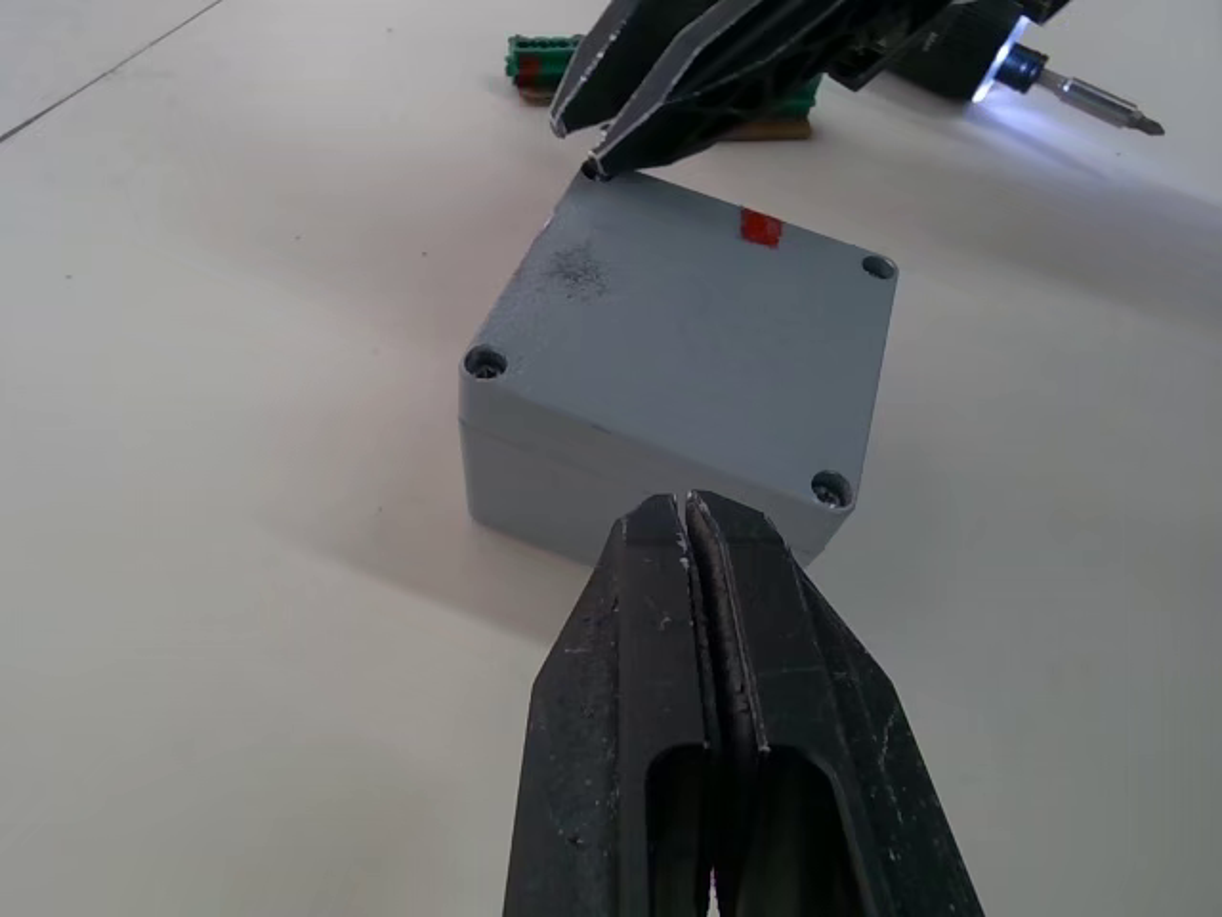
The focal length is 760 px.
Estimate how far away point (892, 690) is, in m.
0.065
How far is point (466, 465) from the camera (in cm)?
15.3
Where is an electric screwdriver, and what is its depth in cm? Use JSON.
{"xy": [1043, 79], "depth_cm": 28.7}
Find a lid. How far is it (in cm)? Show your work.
Position in the image: (711, 321)
Endpoints: (503, 293), (879, 370)
Size in pixels = sqrt((879 - 503)**2 + (370 - 293)**2) = 384 px
Actual size ~ 7.4 cm
Depth = focal length * actual size / size in pixels = 760 * 7.4 / 384 = 14.6 cm
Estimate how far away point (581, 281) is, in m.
0.147
